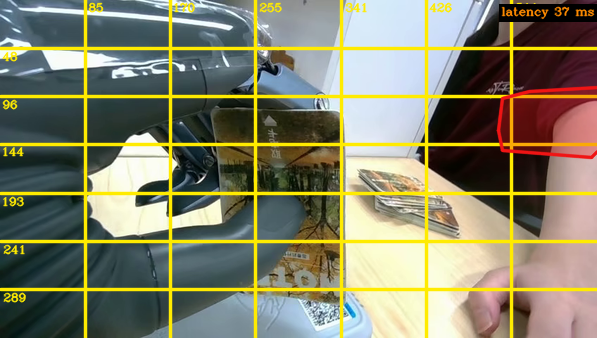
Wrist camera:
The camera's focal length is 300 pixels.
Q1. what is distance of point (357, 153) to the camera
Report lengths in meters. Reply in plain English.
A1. 0.429 meters from the camera.

